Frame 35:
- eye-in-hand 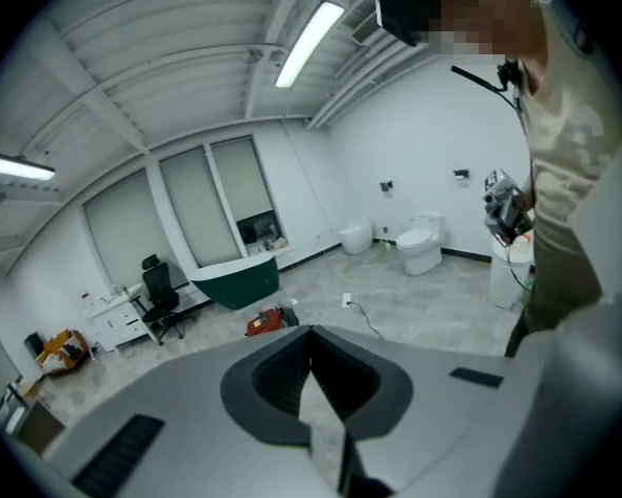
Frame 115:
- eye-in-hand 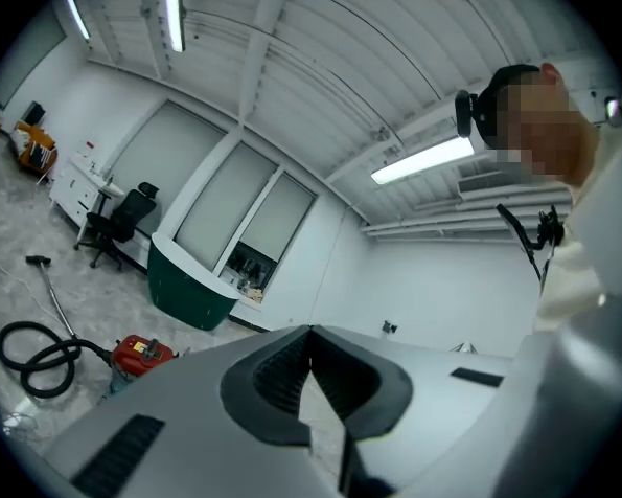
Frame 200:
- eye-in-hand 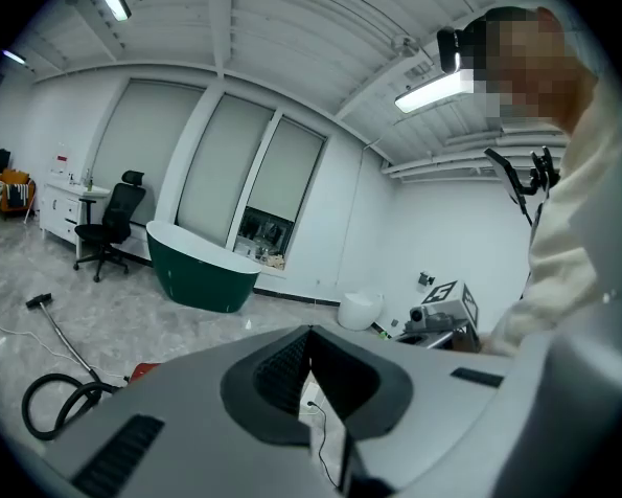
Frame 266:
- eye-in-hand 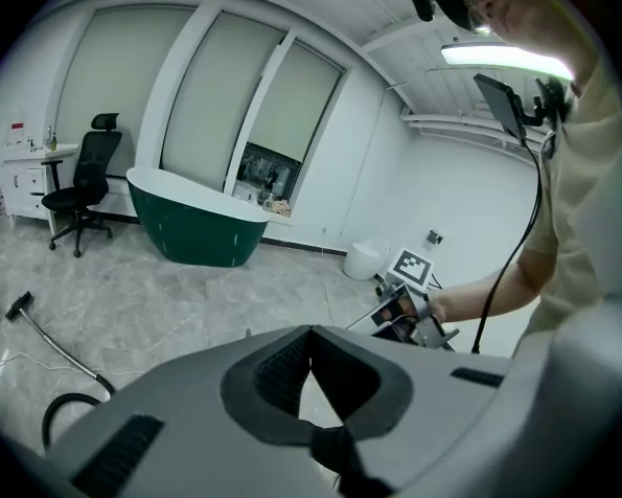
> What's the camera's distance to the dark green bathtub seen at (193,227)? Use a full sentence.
Looking through the camera, the dark green bathtub seen at (193,227) is about 0.98 m away.
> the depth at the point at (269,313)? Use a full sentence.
The point at (269,313) is at a depth of 1.13 m.
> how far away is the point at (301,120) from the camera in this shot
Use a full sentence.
In this image, the depth of the point at (301,120) is roughly 1.60 m.
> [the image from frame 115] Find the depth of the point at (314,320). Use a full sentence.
From the look of it, the point at (314,320) is 2.70 m from the camera.
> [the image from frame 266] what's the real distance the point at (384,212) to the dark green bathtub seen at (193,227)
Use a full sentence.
The point at (384,212) and the dark green bathtub seen at (193,227) sit about 2.60 m from each other.
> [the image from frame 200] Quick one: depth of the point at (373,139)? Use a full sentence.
The point at (373,139) lies at roughly 2.10 m from the camera.
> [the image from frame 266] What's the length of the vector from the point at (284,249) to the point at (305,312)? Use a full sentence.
The 3D distance between the point at (284,249) and the point at (305,312) comes to 1.07 m.
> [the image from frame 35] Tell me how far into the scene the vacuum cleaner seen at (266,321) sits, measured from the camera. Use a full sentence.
The vacuum cleaner seen at (266,321) lies at roughly 1.02 m from the camera.
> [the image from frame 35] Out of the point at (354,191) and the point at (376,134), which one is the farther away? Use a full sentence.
Comparing how far the point at (354,191) and the point at (376,134) are from the camera, the farther is the point at (354,191).
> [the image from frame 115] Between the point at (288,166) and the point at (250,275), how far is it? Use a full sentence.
The real-world distance between the point at (250,275) and the point at (288,166) is approximately 1.94 m.
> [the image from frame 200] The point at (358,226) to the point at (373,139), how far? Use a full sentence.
Going straight from the point at (358,226) to the point at (373,139) covers 1.42 m.
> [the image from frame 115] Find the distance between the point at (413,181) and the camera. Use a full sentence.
The point at (413,181) lies at roughly 1.88 m from the camera.
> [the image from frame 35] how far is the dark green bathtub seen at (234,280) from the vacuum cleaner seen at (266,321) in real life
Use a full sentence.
The segment joining the vacuum cleaner seen at (266,321) and the dark green bathtub seen at (234,280) has a length of 1.09 m.
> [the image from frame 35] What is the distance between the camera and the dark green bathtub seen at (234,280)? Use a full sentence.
The scene depth at the dark green bathtub seen at (234,280) is 1.89 m.
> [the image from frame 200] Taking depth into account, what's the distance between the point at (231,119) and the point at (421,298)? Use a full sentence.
Taking depth into account, the point at (231,119) and the point at (421,298) are 3.50 m apart.
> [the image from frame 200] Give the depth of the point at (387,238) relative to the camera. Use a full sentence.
The picture puts the point at (387,238) at a depth of 2.57 m.
